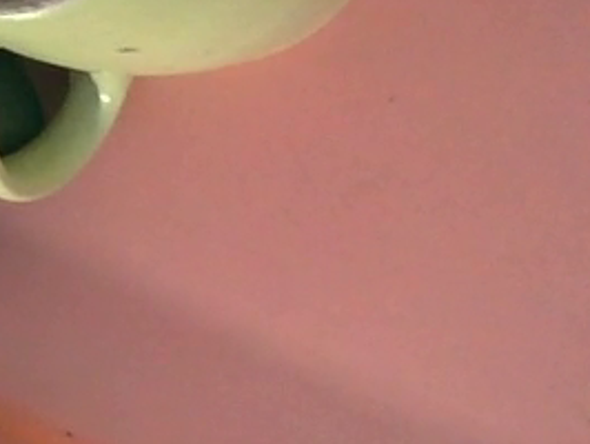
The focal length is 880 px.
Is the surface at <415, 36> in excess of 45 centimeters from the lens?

no

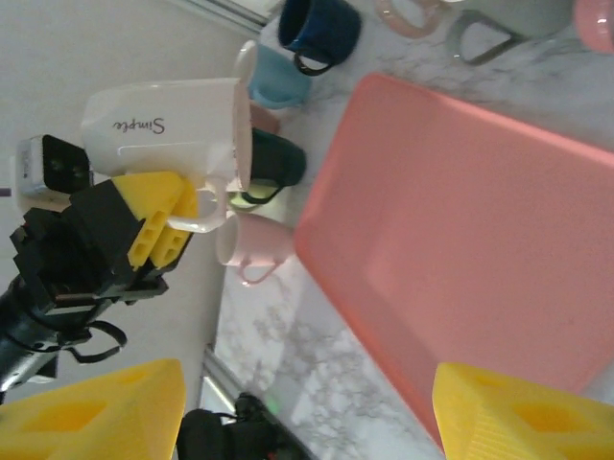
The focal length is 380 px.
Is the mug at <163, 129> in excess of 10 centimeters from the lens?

yes

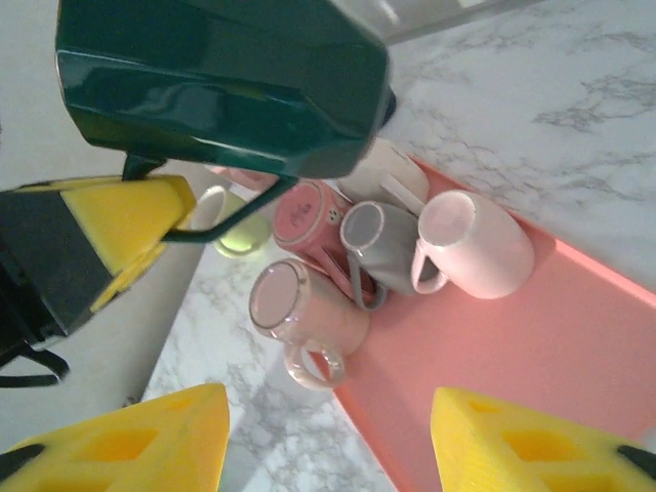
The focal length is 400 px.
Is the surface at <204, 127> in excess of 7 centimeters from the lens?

yes

